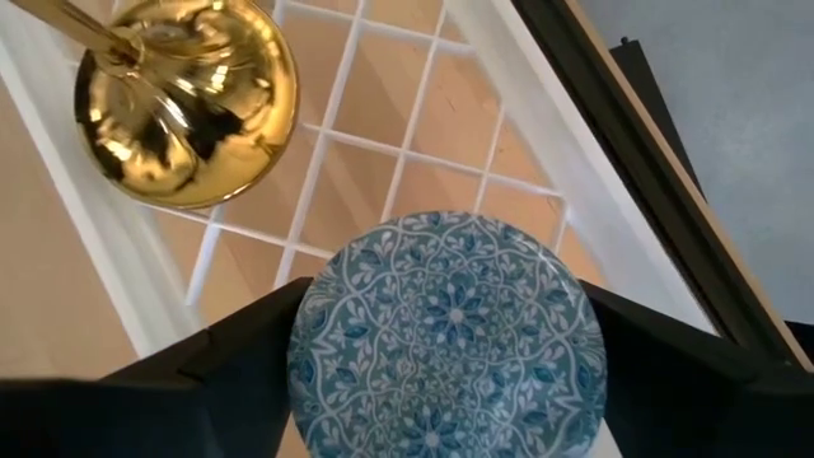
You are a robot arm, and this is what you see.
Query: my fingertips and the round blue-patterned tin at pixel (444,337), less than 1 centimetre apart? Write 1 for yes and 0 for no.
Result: 0
